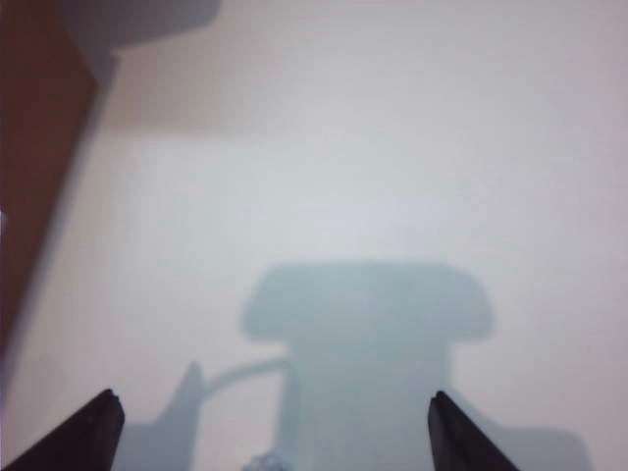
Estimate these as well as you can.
(1) What movement along the gripper's own three axes takes its tips to the box at pixel (34, 147) in inches? Roughly is fine.
Solution: I'd say 4 in left, 1 in up and 3 in forward.
